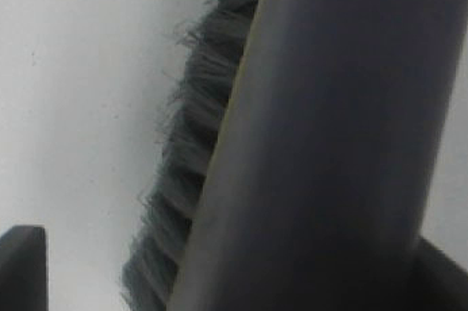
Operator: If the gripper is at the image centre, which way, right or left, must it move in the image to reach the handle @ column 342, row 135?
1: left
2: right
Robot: 2
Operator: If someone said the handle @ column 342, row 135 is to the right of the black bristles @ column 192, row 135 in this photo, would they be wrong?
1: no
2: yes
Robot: 1
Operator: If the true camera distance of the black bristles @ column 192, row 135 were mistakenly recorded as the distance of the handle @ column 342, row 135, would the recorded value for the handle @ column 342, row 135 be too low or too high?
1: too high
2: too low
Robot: 1
